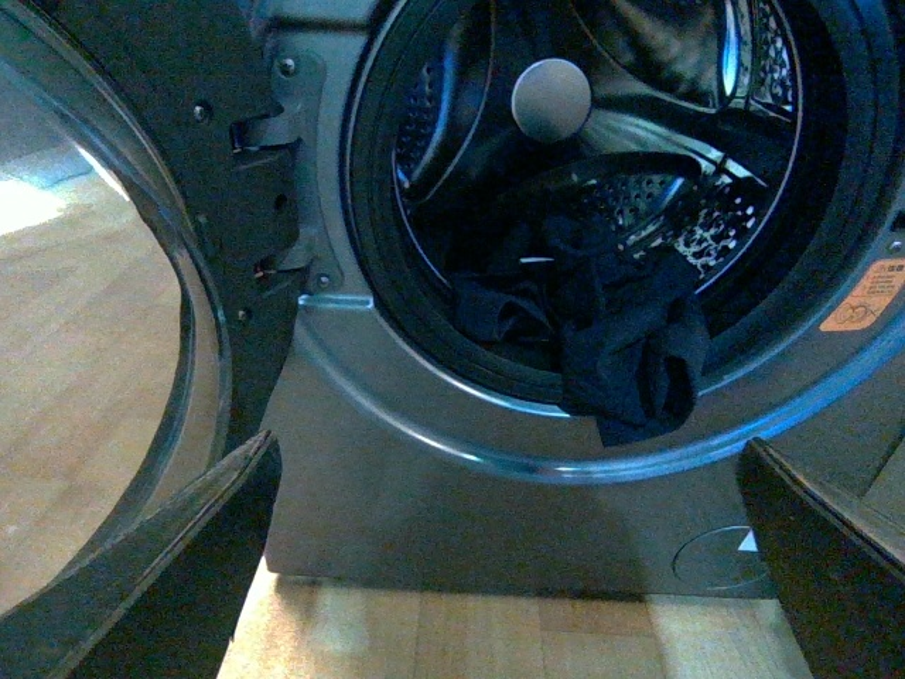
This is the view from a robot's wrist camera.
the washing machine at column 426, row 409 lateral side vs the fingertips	left
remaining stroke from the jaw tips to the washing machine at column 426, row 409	12 inches
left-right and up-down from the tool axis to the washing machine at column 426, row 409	left 1 inch and down 9 inches
